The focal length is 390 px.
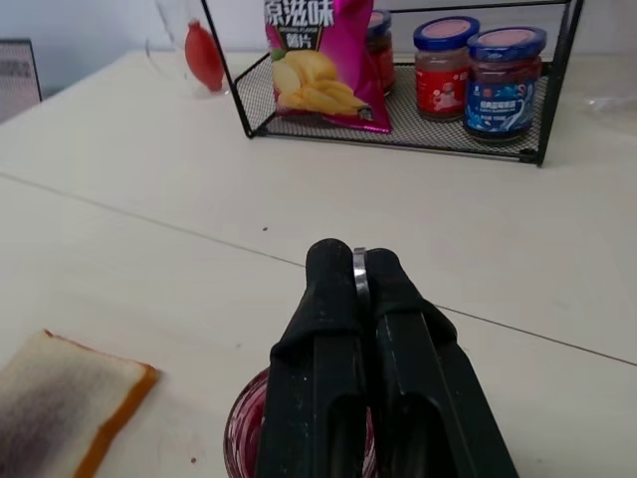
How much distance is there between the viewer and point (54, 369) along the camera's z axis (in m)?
0.259

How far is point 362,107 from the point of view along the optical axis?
1.258 ft

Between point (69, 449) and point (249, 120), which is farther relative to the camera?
point (249, 120)

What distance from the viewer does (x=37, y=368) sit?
0.861 feet

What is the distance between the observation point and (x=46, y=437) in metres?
0.225

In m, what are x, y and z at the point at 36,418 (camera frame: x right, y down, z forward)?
(-0.167, 0.107, 0.235)

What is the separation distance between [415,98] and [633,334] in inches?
12.39

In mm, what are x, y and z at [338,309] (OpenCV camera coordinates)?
(5, 12, 71)

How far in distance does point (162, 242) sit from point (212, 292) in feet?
0.288

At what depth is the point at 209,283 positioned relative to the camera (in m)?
0.302

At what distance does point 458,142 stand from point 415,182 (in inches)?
2.61

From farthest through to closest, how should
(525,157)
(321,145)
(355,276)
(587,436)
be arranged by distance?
(321,145)
(525,157)
(587,436)
(355,276)

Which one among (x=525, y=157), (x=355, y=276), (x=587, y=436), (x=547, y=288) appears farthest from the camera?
(x=525, y=157)

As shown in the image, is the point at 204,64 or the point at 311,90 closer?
the point at 311,90

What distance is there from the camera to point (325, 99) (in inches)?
15.12

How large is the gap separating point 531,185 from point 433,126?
12.0 cm

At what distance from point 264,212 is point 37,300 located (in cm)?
20.3

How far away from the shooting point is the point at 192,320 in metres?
0.279

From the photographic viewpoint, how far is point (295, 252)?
30.9 cm

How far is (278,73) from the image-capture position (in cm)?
39.4

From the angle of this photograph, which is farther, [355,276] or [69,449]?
[69,449]

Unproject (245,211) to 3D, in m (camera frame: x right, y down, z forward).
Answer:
(-0.061, -0.026, 0.358)

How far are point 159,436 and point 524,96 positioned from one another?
36.4cm
